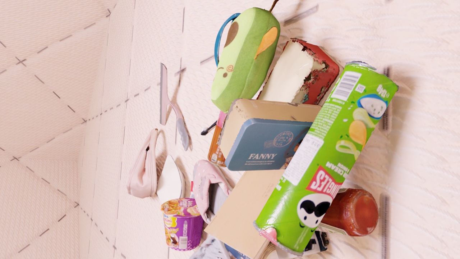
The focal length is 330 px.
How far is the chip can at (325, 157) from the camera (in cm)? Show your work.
Edge pixels: (375, 68), (273, 244)
Physical size parallel to the image plane ≈ 25.1 cm
Size in pixels = √((375 − 273)² + (244 − 68)²) = 203 px
Depth = focal length × physical size ÷ size in pixels = 330 × 25.1 ÷ 203 = 40.8 cm
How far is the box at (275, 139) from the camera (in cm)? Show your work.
Edge pixels: (225, 165), (320, 106)
Physical size parallel to the image plane ≈ 15.7 cm
Size in pixels = √((320 − 225)² + (165 − 106)²) = 112 px
Depth = focal length × physical size ÷ size in pixels = 330 × 15.7 ÷ 112 = 46.3 cm
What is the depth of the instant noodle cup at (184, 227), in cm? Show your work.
Edge pixels: (182, 198), (182, 251)
Physical size parallel to the image plane ≈ 12.9 cm
Size in pixels = 251 − 198 = 53 px
Depth = focal length × physical size ÷ size in pixels = 330 × 12.9 ÷ 53 = 80.3 cm
